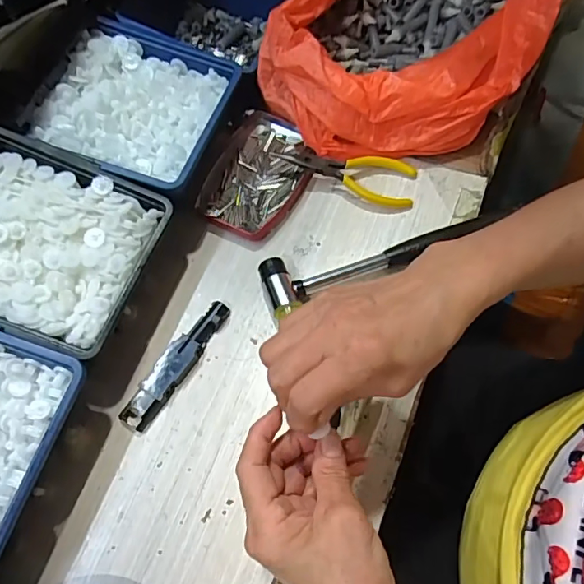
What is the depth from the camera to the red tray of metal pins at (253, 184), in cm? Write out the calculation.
Opposite edges: (290, 127), (226, 231)
Real span parallel to the image plane ≈ 11.0 cm
Span in pixels = √((290 − 226)² + (231 − 127)²) = 122 px
Focal length ≈ 500 px
Depth = focal length × real span ÷ span in pixels = 500 × 11.0 ÷ 122 = 45.1 cm
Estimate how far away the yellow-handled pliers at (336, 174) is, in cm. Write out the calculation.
Opposite edges: (268, 154), (417, 172)
Real span parallel to the image plane ≈ 13.3 cm
Span in pixels = √((417 − 268)² + (172 − 154)²) = 150 px
Depth = focal length × real span ÷ span in pixels = 500 × 13.3 ÷ 150 = 44.3 cm
